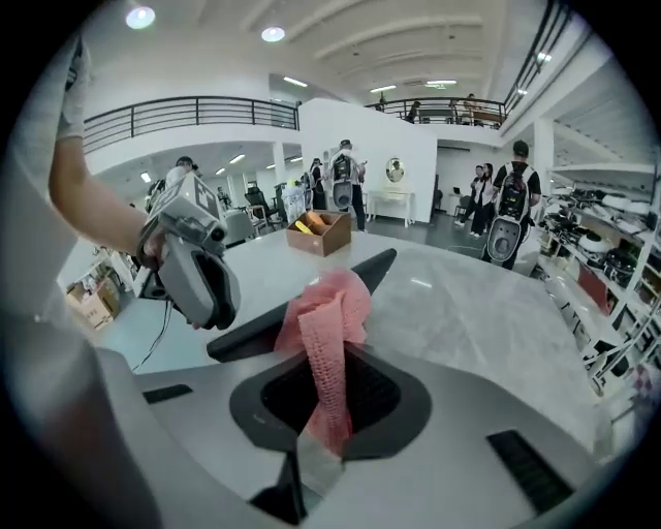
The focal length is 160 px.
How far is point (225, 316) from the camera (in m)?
0.129
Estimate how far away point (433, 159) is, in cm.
273.5
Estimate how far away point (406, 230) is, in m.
3.181
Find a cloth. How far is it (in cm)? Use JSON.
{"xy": [326, 316], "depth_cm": 8.5}
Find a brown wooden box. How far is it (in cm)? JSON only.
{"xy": [328, 238], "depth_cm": 48.6}
